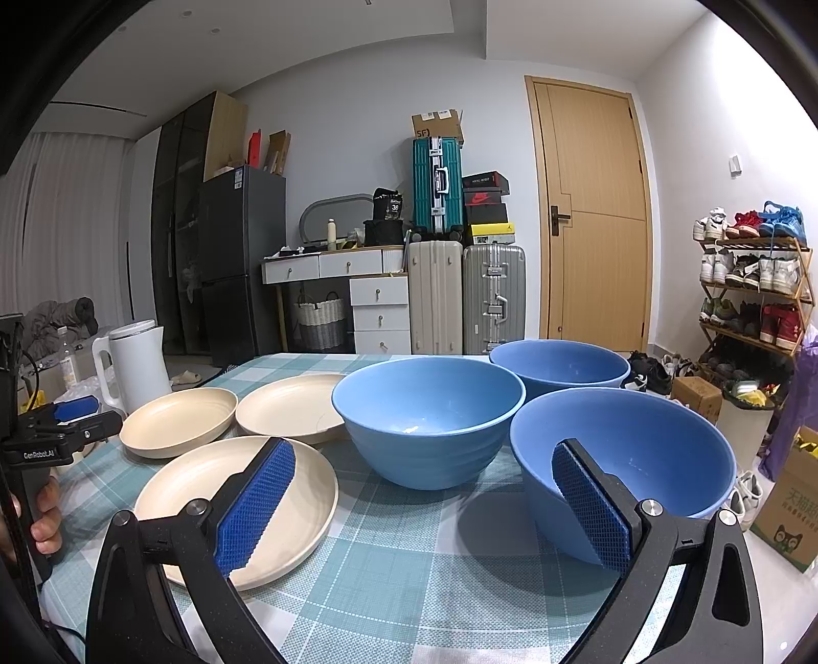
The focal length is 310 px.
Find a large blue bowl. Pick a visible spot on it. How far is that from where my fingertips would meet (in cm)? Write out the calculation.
Where the fingertips would meet: at (426, 437), depth ≈ 12.9 cm
Large blue bowl: at (427, 423), depth ≈ 35.9 cm
Ahead = object depth − fingertip depth = 35.9 − 12.9 = 23.0 cm
Right of the fingertips ≈ 0.3 cm
Down from the fingertips ≈ 4.7 cm
Distance = √(ahead² + right² + down²) = √(23.0² + 0.3² + 4.7²) = 23.5 cm
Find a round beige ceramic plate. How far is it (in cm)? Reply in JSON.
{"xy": [299, 524], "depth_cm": 21.7}
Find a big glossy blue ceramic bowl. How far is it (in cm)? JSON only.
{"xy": [549, 365], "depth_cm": 42.9}
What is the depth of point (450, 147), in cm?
169.8
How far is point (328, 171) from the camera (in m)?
2.26
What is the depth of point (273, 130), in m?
2.17
